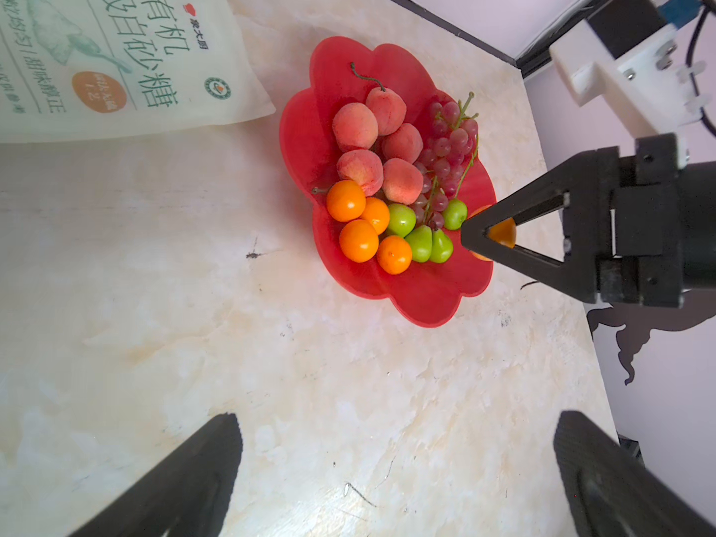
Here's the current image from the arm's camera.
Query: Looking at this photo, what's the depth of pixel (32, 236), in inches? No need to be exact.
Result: 8
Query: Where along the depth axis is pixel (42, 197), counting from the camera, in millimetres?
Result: 199
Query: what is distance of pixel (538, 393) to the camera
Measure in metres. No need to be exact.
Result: 0.44
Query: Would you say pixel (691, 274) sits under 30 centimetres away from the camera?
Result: Yes
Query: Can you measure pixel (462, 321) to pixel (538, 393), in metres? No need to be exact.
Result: 0.17
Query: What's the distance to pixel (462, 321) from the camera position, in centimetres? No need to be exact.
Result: 38
